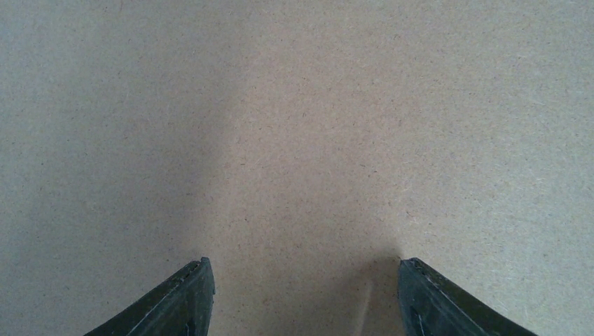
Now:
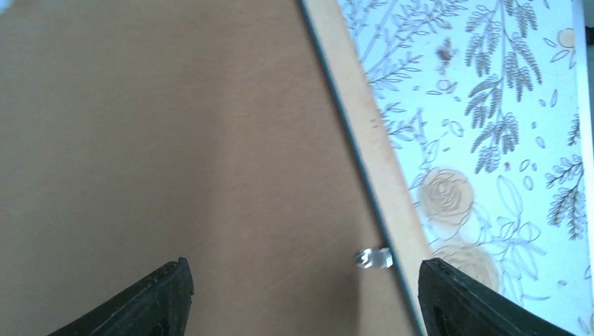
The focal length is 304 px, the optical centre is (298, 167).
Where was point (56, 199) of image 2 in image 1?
[358, 214]
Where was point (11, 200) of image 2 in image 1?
[293, 202]
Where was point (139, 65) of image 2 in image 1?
[491, 47]
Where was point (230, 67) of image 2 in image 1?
out of view
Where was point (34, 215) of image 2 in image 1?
[324, 230]
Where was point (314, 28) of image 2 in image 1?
out of view
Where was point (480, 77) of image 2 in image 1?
out of view
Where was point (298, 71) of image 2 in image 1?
out of view
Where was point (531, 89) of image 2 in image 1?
out of view
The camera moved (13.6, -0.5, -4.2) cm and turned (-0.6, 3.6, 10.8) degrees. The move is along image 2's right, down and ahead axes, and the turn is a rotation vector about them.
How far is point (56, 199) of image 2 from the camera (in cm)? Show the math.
In image 1: (358, 214)
Lens distortion: small
With the camera's turn undone = (358, 214) rotated by (0.6, -3.6, -10.8) degrees = (346, 200)
Parallax in x = 346 − 56 = 290 px
Pixels from centre = 346 − 298 = 48 px
Depth = (focal length × move right − pixels from centre × move ahead) / parallax = (304 × 13.6 − 48 × (-4.2)) / 290 = (4134.4 − (-201.6)) / 290 = 4336 / 290 = 15.0 cm
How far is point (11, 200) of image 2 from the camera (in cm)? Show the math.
In image 1: (293, 202)
Lens distortion: small
With the camera's turn undone = (293, 202) rotated by (0.6, -3.6, -10.8) degrees = (280, 201)
Parallax in x = 280 − 11 = 269 px
Pixels from centre = 280 − 298 = -18 px
Depth = (focal length × move right − pixels from centre × move ahead) / parallax = (304 × 13.6 − (-18) × (-4.2)) / 269 = (4134.4 − 75.6) / 269 = 4058.8 / 269 = 15.1 cm
